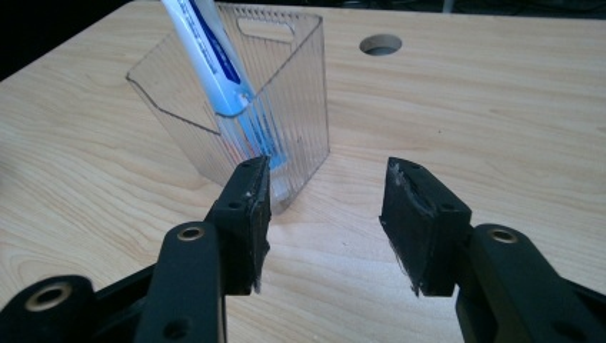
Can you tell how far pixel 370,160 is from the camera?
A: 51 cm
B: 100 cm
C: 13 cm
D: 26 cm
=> D: 26 cm
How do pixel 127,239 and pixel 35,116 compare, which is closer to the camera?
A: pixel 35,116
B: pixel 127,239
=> B: pixel 127,239
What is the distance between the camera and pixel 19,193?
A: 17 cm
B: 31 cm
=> B: 31 cm
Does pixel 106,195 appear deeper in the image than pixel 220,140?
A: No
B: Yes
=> B: Yes
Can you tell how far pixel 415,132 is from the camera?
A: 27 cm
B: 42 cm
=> A: 27 cm
